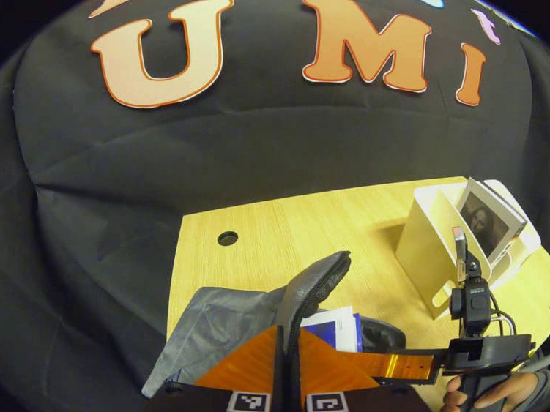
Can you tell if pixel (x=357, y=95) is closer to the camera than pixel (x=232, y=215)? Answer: yes
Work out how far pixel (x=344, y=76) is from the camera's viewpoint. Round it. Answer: ~49 centimetres
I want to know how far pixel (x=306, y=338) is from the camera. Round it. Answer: ~11 centimetres
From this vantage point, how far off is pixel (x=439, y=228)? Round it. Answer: ~43 centimetres
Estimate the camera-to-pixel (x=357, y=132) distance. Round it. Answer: ~62 centimetres
